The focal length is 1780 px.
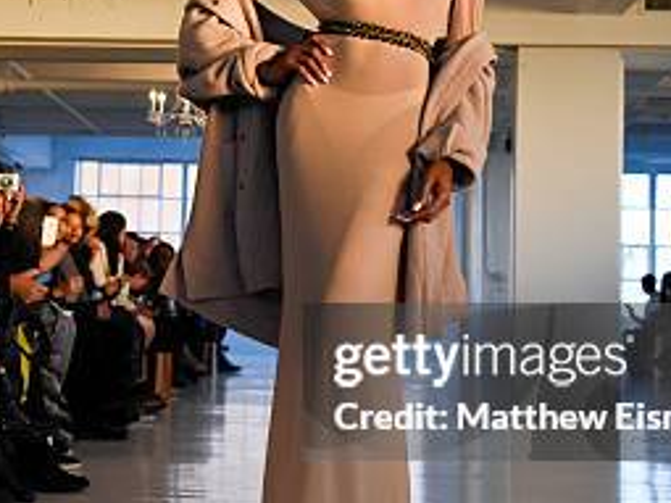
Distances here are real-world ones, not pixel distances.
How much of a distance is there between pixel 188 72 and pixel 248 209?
0.31m

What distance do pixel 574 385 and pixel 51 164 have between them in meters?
22.8

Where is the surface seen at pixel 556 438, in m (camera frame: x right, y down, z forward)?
(1.01, 0.86, 8.39)

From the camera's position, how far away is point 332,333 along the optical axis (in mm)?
3477

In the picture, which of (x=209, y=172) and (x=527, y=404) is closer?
(x=209, y=172)

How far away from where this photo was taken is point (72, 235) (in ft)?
29.3

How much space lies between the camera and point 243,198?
12.0ft

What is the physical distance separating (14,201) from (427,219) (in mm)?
3556

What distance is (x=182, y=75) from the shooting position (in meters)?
3.70

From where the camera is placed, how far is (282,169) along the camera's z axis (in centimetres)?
356

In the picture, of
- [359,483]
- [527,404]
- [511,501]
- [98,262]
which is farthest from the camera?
[98,262]

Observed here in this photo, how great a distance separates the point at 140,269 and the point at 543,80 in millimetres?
3514

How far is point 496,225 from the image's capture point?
934 inches

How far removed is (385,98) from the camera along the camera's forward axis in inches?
137

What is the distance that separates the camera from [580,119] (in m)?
13.8

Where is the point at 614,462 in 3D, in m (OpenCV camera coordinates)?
(1.18, 0.89, 7.78)

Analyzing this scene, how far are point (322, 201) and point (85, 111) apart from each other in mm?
22589

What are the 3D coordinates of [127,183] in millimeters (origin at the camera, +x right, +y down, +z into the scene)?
(-3651, -1202, 31208)

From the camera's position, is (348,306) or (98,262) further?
(98,262)

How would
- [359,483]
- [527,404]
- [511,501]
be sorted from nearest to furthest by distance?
[359,483] → [511,501] → [527,404]

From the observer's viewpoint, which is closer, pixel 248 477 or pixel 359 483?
pixel 359 483

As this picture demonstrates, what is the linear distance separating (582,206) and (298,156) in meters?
10.5

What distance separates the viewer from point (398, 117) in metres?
3.47
